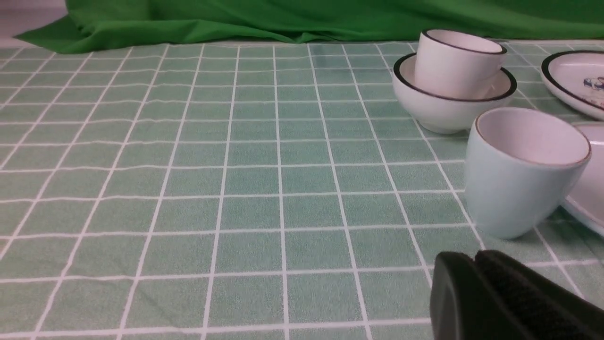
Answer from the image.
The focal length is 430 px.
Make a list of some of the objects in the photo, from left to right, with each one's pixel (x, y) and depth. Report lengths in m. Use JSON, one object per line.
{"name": "green cloth", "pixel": [89, 25], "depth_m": 0.556}
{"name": "white bowl", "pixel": [437, 114], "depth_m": 0.382}
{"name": "white cup", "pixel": [449, 63], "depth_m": 0.371}
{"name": "white cup", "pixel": [521, 164], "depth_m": 0.259}
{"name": "white plate", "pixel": [576, 78], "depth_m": 0.517}

